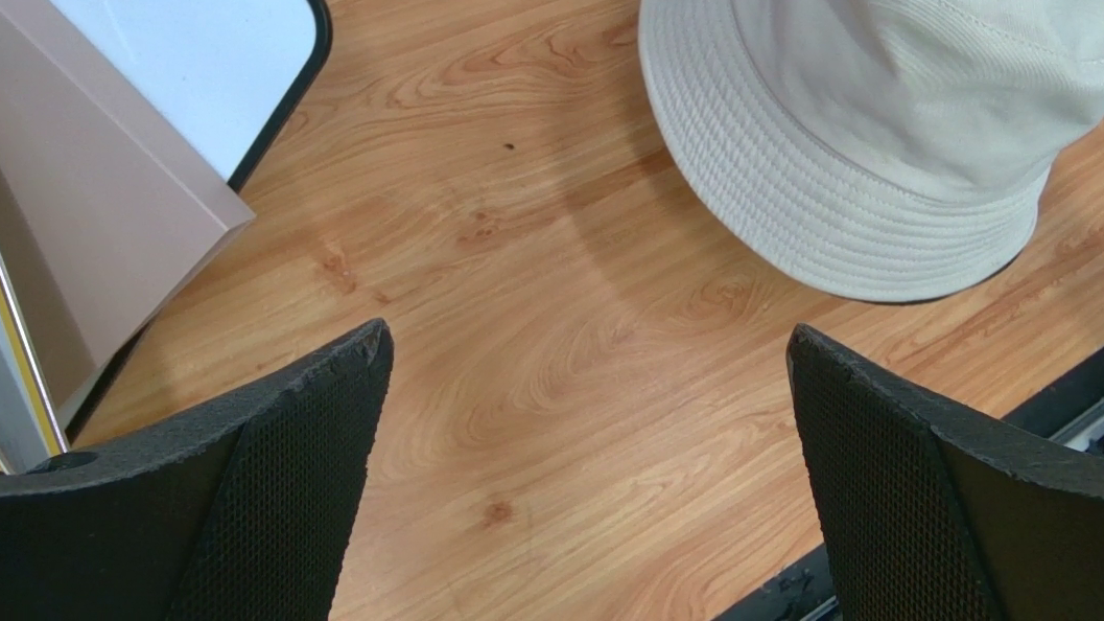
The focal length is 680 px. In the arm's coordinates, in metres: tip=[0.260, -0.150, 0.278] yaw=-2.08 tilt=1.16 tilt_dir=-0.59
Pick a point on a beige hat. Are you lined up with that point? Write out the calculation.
Beige hat: pixel (918, 42)
Where the gripper would land, going straight down: (505, 406)
Gap right in the picture: about 0.134 m
Gap up in the picture: about 0.124 m
Picture right, in the arm's axes = (cos(yaw), sin(yaw)) = (cos(-2.08), sin(-2.08)) = (-0.487, -0.873)
Picture up, in the arm's axes = (-sin(yaw), cos(yaw)) = (0.873, -0.487)
Move = gap right * picture right + gap up * picture up = 0.134 * (-0.487, -0.873) + 0.124 * (0.873, -0.487) = (0.043, -0.177) m
Target = tip + move = (0.260, -0.150) + (0.043, -0.177) = (0.303, -0.327) m
Length of the move = sqrt(0.043^2 + (-0.177)^2) = 0.182 m
Lined up (within 0.02 m)? 0.182 >= 0.02, so no
